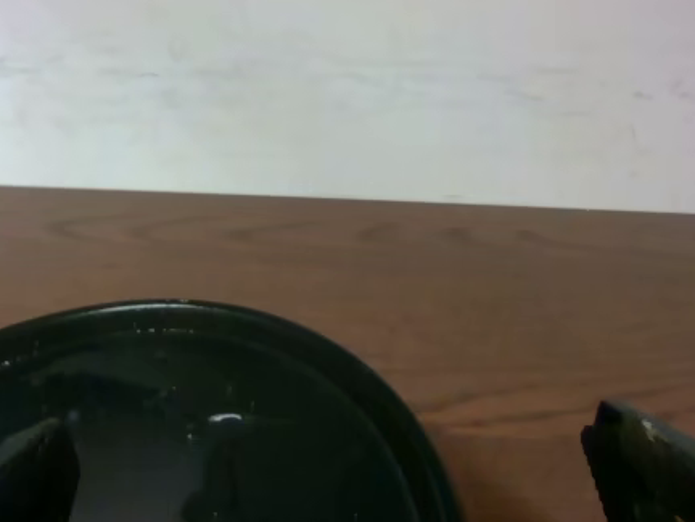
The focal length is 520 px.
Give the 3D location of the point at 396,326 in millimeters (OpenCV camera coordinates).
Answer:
(39, 52, 425)

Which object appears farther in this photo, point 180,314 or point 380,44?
point 380,44

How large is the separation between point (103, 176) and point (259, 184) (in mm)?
193

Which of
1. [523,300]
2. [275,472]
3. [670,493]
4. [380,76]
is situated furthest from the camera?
[380,76]

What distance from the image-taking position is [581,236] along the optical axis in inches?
22.70

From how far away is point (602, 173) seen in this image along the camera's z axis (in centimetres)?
59.8

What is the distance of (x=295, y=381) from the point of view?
0.35 meters

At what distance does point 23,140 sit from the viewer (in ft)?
1.97

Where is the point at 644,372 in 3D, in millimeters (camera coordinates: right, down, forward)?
(215, 81, 390)

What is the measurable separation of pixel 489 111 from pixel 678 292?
0.826 ft

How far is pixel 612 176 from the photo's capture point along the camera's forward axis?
59.9 cm

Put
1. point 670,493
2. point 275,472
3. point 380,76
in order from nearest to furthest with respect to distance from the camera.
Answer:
point 670,493 < point 275,472 < point 380,76

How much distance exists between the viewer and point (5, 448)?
0.08 metres

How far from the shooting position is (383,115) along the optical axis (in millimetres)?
572

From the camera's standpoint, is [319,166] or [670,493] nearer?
[670,493]

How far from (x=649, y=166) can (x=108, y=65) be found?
1.979 feet

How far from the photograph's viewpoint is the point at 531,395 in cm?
36.4

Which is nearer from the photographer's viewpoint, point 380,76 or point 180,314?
point 180,314

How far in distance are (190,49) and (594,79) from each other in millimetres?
420

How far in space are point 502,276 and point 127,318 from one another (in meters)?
0.33

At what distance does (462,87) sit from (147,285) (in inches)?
14.81

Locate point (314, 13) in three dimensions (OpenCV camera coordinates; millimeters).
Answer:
(-34, -248, 522)

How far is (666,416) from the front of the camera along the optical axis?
35.3 cm
